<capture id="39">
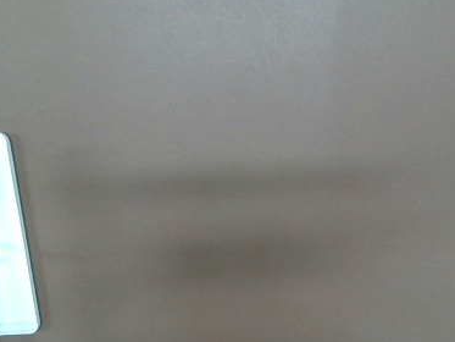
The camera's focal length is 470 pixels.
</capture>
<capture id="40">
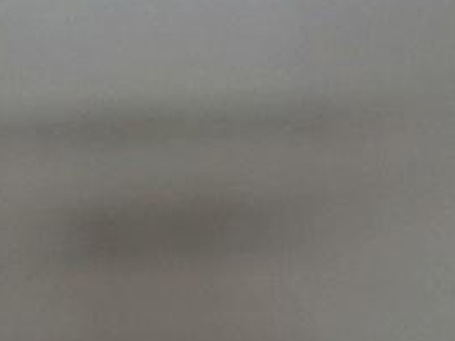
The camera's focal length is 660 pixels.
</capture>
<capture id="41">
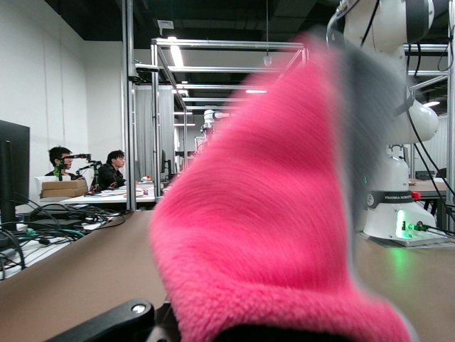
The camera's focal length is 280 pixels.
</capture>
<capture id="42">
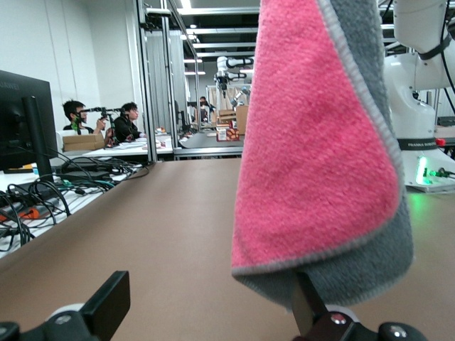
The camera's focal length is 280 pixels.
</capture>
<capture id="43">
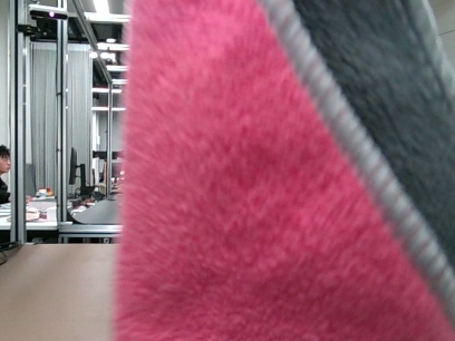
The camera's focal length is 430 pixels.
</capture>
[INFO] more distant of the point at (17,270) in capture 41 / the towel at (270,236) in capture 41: the point at (17,270) in capture 41
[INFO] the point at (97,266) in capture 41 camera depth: 65 centimeters
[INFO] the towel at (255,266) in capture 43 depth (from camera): 10 centimeters
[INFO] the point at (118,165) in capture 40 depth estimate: 53 centimeters
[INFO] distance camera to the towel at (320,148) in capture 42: 14 centimeters
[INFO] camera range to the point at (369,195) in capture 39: 52 centimeters
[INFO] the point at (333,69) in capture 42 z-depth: 13 centimeters
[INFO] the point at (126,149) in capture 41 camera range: 139 centimeters
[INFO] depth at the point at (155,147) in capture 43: 10 centimeters
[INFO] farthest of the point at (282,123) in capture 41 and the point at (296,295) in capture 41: the point at (282,123) in capture 41
